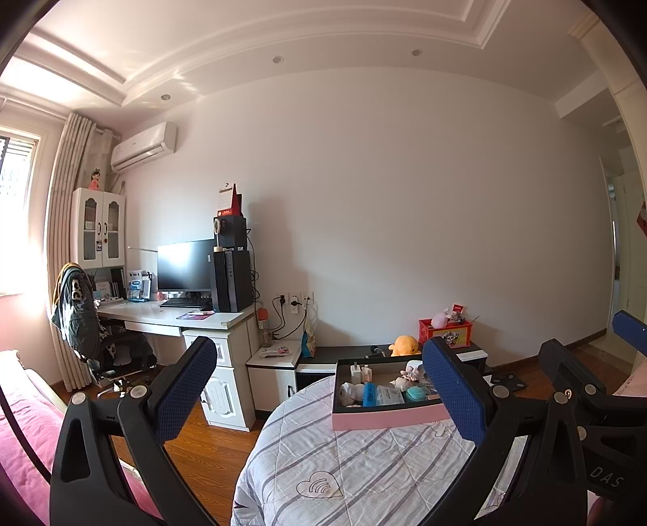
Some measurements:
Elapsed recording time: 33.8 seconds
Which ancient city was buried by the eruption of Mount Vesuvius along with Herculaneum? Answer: Pompeii was buried by the eruption in AD 79.
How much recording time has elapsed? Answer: 33.8 seconds
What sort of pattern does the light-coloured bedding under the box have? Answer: Grey stripes on quilted white fabric
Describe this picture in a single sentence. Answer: A wide-angle view of a bedroom shows dark gripper arms in front, a bed with an open box of small items on it, and a white desk with a computer by the window.
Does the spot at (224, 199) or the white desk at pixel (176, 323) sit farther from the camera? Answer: the spot at (224, 199)
